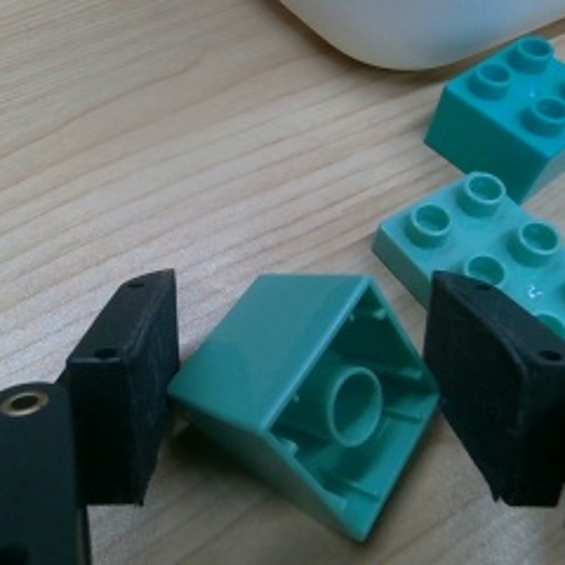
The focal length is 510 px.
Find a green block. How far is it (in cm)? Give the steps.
Location: (333, 424)
Endpoints: (229, 313), (413, 451)
Span in pixels = √((413 - 229)² + (451 - 313)²) = 230 px
Physical span ≈ 3.8 cm
Distance = focal length · physical span / span in pixels = 510 · 3.8 / 230 = 8.4 cm
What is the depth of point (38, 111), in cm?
14.9
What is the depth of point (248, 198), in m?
0.133
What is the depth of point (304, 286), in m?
0.086
